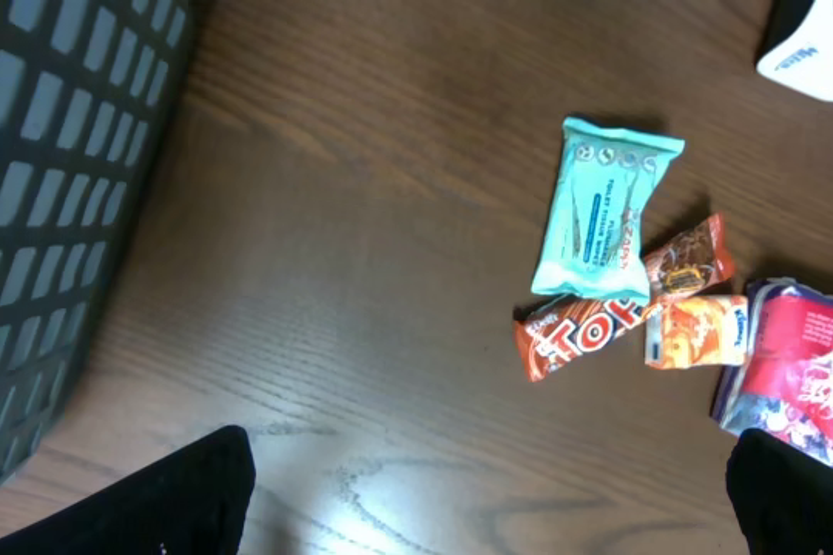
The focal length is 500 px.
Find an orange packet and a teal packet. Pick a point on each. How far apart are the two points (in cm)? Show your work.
Orange packet: pixel (568, 330), depth ≈ 36.1 cm
Teal packet: pixel (616, 159), depth ≈ 34.6 cm
Gap in the image plane ≈ 12.4 cm
Depth gap = 36.1 − 34.6 = 1.5 cm
Distance = √(gap in the image plane² + depth gap²) = √(12.4² + 1.5²) = 12.5 cm
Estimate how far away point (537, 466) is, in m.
0.389
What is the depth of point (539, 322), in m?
0.364
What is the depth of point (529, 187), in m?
0.374
